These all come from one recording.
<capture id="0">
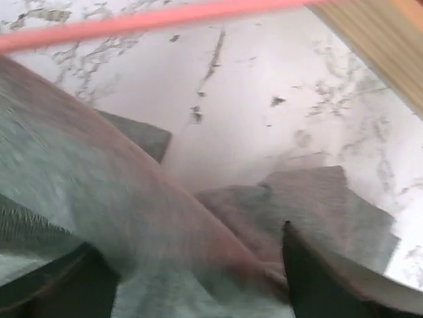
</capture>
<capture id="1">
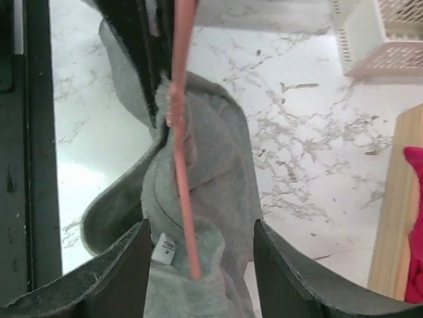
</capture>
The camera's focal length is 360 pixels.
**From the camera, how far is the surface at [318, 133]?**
Close to 521 millimeters.

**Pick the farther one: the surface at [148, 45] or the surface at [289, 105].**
Probably the surface at [289, 105].

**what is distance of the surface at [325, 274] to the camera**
91 millimeters or so.

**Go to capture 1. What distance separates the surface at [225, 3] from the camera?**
540 millimeters, roughly.

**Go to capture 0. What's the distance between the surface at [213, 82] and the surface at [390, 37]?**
That's roughly 120 millimeters.

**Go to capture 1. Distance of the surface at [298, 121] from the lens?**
518 millimeters.

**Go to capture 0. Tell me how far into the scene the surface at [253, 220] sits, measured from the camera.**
203 millimeters from the camera.

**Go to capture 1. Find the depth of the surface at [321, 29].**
It's 571 millimeters away.

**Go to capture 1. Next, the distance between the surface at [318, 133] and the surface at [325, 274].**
My estimate is 453 millimeters.

